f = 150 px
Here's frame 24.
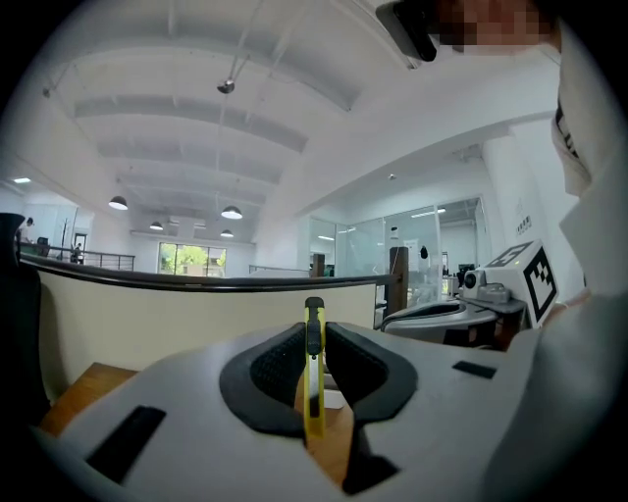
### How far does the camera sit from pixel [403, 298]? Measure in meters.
1.26 meters

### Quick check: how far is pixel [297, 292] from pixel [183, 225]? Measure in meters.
6.31 meters

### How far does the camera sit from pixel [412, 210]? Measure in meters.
2.90 meters

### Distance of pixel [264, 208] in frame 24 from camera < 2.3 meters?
no

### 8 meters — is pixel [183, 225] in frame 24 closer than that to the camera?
yes

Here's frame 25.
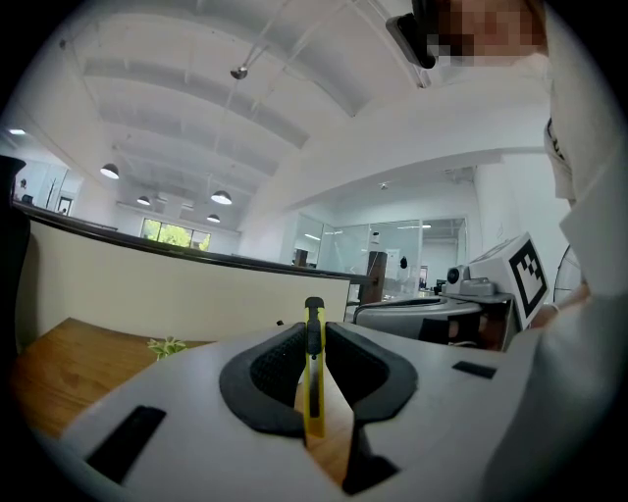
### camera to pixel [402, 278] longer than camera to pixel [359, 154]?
yes

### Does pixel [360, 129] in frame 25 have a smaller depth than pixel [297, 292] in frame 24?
no

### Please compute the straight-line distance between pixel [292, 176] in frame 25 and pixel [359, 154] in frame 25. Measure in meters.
1.73 meters

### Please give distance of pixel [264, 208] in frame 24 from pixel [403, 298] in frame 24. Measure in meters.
5.01 meters

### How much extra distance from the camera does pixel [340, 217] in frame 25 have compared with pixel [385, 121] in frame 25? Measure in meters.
2.90 meters

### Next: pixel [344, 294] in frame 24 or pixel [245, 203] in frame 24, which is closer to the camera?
pixel [344, 294] in frame 24

